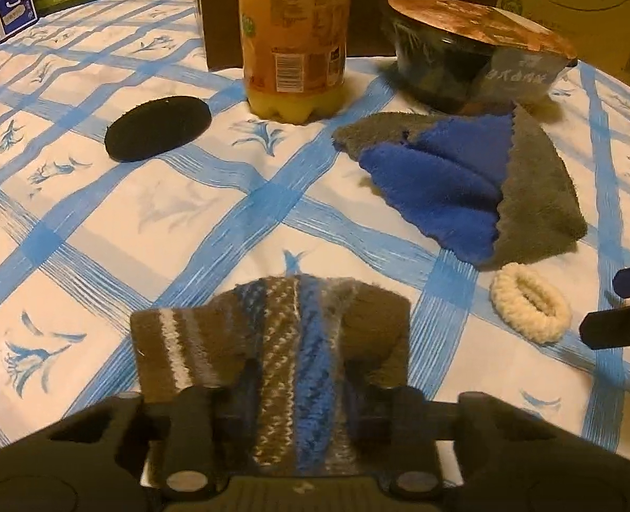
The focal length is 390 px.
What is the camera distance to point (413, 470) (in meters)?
0.063

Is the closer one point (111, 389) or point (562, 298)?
point (111, 389)

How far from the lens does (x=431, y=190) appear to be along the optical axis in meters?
0.237

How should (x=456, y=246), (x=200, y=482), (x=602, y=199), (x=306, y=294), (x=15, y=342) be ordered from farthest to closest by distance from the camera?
(x=602, y=199)
(x=456, y=246)
(x=15, y=342)
(x=306, y=294)
(x=200, y=482)

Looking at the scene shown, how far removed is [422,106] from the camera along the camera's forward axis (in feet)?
1.085

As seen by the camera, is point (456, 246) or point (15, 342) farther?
point (456, 246)

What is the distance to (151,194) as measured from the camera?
0.241 meters

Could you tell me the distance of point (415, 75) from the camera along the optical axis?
31.7 cm

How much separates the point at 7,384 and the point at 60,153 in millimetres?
198

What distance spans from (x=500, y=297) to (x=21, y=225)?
31.0cm

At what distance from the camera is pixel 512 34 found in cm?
27.5

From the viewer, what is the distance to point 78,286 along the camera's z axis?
194 millimetres

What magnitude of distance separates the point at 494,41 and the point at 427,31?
0.054 meters

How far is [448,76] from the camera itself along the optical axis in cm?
29.4

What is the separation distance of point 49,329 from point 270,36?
0.784 ft

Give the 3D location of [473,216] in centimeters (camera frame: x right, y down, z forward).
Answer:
(10.1, -2.5, 23.4)

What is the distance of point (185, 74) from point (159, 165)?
152 mm

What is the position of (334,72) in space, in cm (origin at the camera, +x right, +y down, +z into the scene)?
(1.6, -14.5, 28.8)

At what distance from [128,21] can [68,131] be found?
329mm

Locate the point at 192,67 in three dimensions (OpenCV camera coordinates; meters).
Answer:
(-0.126, -0.199, 0.363)

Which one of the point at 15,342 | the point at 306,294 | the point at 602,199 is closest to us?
the point at 306,294

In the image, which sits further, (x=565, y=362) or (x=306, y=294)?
(x=565, y=362)

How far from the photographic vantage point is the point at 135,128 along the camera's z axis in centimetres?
28.0
